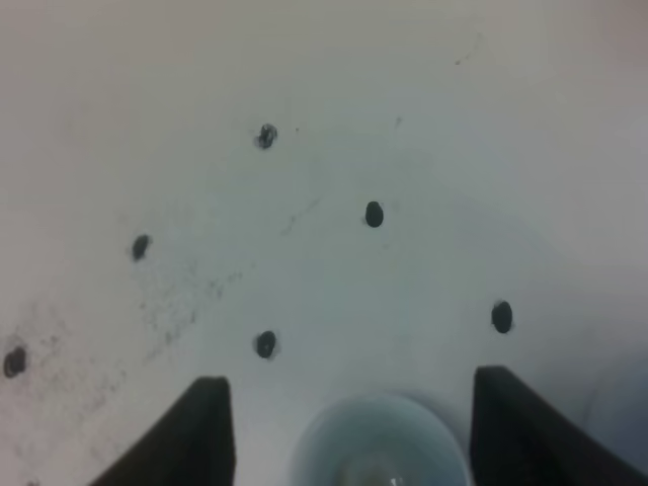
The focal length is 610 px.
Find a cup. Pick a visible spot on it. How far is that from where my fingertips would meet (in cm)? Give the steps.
Where the fingertips would meet: pixel (346, 403), depth ≈ 12.0 cm
Cup: pixel (380, 446), depth ≈ 22.1 cm
Ahead = object depth - fingertip depth = 22.1 - 12.0 = 10.1 cm
Right of the fingertips ≈ 1.6 cm
Down from the fingertips ≈ 4.1 cm
Total distance = √(ahead² + right² + down²) = √(10.1² + 1.6² + 4.1²) = 11.0 cm
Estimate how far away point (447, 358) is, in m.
0.244
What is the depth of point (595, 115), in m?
0.280
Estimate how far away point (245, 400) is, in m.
0.243
